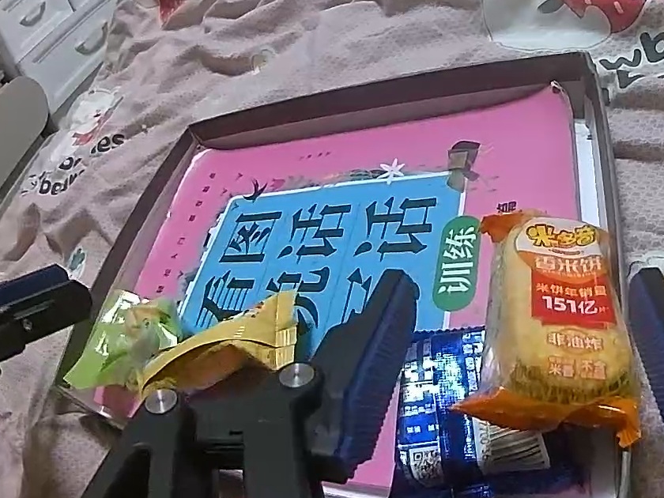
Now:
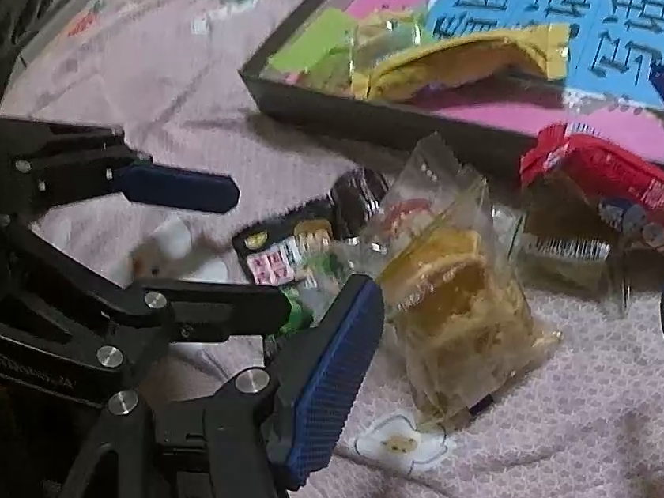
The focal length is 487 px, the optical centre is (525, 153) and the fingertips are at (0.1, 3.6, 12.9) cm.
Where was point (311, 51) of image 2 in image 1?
[97, 359]
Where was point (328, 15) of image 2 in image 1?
[116, 301]
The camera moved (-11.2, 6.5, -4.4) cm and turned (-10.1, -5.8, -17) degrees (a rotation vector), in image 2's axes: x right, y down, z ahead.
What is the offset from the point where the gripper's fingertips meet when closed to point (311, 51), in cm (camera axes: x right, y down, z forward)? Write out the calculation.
In image 1: (97, 359)
Lens distortion: too large to triangulate
Depth ≈ 25.2 cm
Right of the camera ≈ -12.1 cm
Down from the camera ≈ -5.8 cm
Offset = (right, down, depth) - fingertips = (-12.1, -5.8, 25.2) - (0.1, 3.6, 12.9) = (-12.2, -9.4, 12.3) cm
Between the fingers? no
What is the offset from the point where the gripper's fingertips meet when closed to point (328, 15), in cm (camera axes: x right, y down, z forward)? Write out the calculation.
In image 1: (116, 301)
Lens distortion: too large to triangulate
Depth ≈ 28.3 cm
Right of the camera ≈ -12.5 cm
Down from the camera ≈ -8.8 cm
Offset = (right, down, depth) - fingertips = (-12.5, -8.8, 28.3) - (0.1, 3.6, 12.9) = (-12.6, -12.4, 15.4) cm
Between the fingers? no
